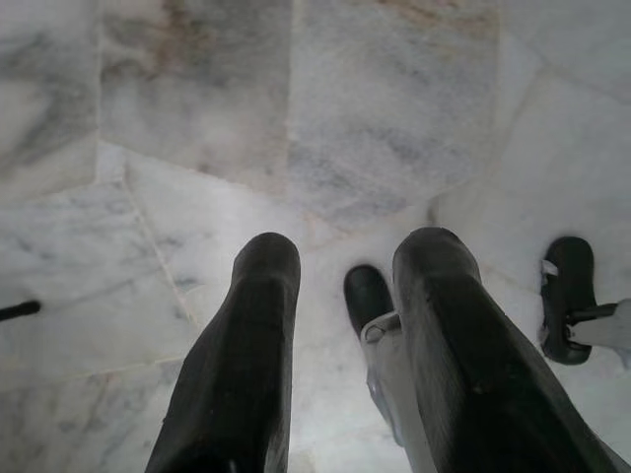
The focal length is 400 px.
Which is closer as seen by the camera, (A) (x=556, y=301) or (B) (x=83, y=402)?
(A) (x=556, y=301)

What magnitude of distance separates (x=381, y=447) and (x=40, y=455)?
22.42 inches

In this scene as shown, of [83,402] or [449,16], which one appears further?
[83,402]

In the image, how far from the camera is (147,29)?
0.608 metres

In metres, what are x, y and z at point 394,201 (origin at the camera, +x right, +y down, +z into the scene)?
(0.115, -0.052, 0.612)

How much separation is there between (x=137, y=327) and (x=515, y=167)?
2.094ft

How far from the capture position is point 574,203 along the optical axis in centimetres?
59.6

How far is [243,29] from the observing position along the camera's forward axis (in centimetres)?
60.1

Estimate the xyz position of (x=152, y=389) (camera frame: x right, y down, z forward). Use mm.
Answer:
(-273, 252, 656)

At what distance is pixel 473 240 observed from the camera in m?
0.609

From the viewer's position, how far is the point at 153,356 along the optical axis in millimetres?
652

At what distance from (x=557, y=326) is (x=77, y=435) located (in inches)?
30.65

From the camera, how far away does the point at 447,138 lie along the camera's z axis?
1.968ft

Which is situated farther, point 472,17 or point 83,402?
point 83,402

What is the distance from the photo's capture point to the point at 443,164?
23.73 inches

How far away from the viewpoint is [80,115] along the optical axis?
0.625 m

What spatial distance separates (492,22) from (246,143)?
15.85 inches

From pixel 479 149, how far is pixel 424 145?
0.082 m

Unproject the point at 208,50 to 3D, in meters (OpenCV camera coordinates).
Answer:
(-0.167, -0.279, 0.606)

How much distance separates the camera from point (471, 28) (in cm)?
58.7

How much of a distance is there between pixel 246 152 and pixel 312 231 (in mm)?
157
